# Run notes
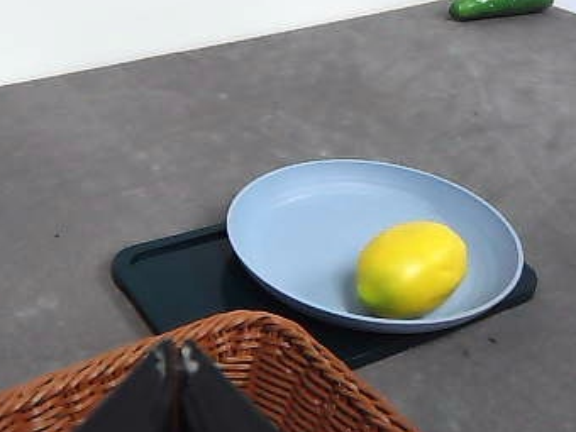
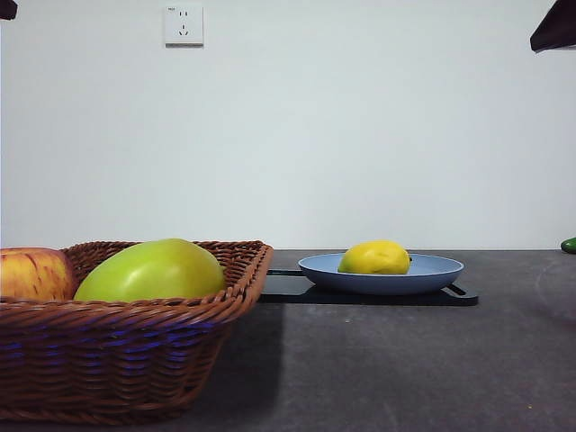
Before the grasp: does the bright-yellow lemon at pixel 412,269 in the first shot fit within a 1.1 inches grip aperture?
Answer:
No.
